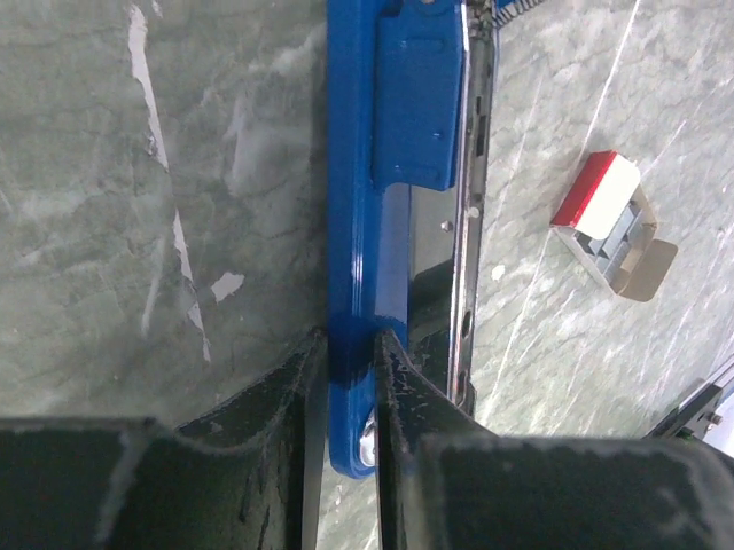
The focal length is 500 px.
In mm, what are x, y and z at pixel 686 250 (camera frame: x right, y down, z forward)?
(206, -16, 315)

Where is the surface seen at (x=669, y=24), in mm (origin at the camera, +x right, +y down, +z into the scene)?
(129, -107, 209)

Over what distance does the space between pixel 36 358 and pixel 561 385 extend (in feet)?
0.815

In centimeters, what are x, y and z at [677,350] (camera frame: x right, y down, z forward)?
(24.1, 5.8, 37.9)

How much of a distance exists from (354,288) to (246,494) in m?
0.083

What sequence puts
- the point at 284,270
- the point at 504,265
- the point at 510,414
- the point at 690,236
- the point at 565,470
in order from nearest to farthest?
1. the point at 565,470
2. the point at 284,270
3. the point at 504,265
4. the point at 510,414
5. the point at 690,236

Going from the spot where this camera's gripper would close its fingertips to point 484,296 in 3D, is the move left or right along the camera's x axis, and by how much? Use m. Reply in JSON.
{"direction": "right", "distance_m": 0.052}

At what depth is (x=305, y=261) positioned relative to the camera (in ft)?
0.458

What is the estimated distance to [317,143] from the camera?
0.129 meters

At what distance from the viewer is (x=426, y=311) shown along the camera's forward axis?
135 millimetres

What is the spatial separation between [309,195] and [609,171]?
128 mm

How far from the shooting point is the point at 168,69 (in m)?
0.102

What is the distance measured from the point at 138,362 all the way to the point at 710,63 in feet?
0.943

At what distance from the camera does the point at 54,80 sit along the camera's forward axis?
91mm

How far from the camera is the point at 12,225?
0.095 m

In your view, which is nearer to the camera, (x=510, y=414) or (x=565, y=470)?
(x=565, y=470)

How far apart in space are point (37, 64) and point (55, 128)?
0.011 metres

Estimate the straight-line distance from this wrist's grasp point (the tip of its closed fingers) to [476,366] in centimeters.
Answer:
8.4

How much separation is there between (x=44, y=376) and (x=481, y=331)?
0.501 ft

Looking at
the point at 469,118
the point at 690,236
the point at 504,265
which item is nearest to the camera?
the point at 469,118

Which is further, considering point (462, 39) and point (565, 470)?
point (462, 39)

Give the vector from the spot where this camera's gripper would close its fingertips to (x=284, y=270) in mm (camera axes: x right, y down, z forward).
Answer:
(-18, -19, -13)

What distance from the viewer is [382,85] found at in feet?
0.373

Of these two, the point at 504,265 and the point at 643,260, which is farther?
the point at 643,260

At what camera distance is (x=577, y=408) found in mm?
298

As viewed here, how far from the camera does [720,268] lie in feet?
1.220

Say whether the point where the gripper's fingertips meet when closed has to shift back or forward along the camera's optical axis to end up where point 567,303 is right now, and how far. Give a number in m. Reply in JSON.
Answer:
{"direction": "forward", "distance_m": 0.093}
